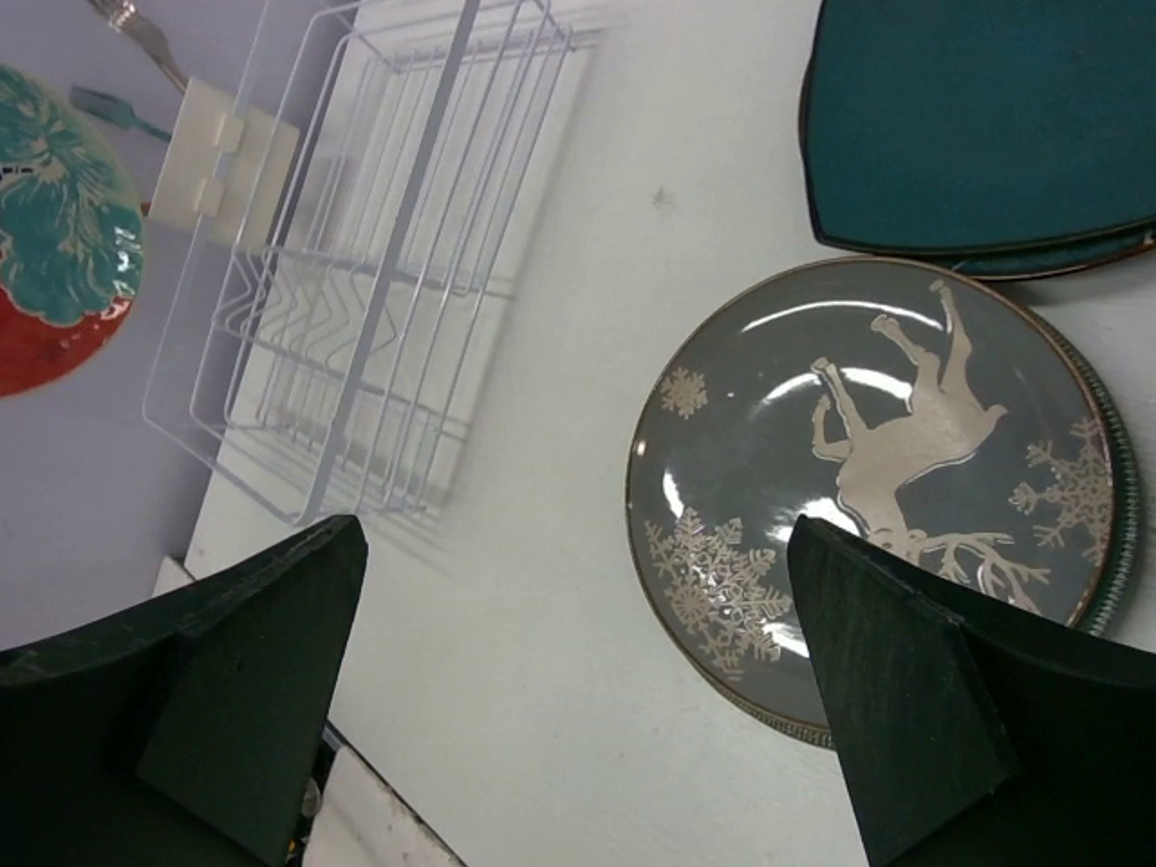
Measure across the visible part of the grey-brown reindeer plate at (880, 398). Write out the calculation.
True span ≈ 21.4 cm
Opposite edges: (641, 578), (1099, 385)
Apparent span = sqrt((1099 - 641)^2 + (578 - 385)^2) = 497 px
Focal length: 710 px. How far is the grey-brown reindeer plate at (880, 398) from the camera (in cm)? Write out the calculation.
Distance = focal length * true span / apparent span = 710 * 21.4 / 497 = 30.6 cm
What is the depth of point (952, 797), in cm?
8.3
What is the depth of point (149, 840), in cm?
7.8
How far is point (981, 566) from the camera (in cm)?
28.1
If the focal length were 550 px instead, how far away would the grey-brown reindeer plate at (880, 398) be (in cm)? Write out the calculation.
Distance = focal length * true span / apparent span = 550 * 21.4 / 497 = 23.7 cm
